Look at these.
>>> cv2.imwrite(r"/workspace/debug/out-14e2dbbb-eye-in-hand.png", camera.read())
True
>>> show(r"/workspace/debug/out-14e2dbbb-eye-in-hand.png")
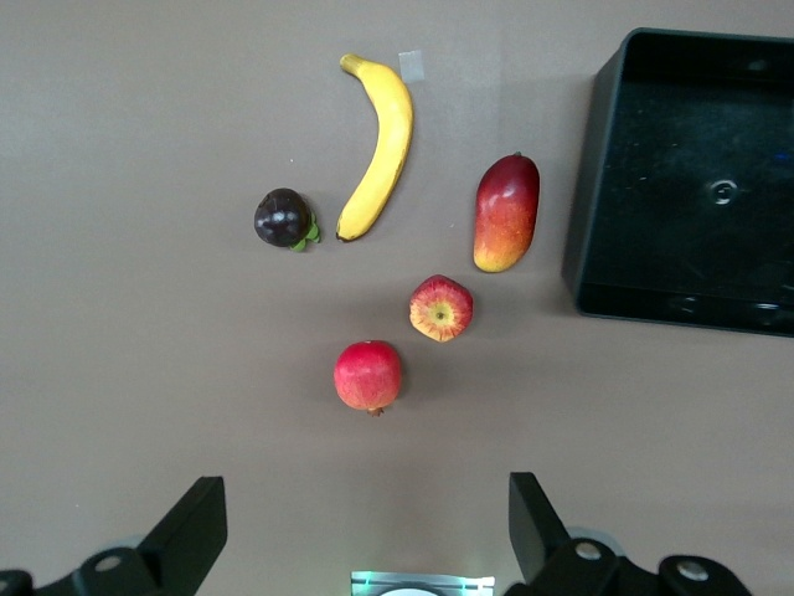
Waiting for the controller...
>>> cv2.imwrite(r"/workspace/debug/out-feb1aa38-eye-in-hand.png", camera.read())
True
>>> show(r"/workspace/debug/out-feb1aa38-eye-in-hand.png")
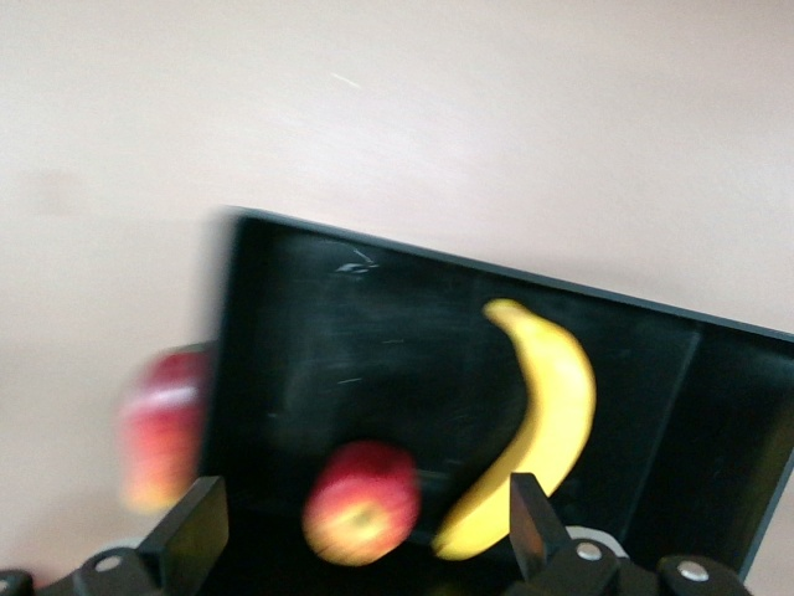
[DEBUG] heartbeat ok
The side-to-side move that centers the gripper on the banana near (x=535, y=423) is 104 mm right.
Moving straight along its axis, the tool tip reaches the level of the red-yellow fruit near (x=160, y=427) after 144 mm.
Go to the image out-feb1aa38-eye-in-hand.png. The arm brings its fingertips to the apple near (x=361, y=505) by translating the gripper 15 mm left, 79 mm down and 135 mm forward.
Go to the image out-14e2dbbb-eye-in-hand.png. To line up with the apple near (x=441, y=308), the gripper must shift right.
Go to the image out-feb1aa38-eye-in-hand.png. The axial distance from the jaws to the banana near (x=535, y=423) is 169 mm.
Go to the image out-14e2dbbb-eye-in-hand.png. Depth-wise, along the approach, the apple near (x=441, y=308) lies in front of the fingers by 346 mm.
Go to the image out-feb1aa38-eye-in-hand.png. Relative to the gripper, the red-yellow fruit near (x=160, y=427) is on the left.
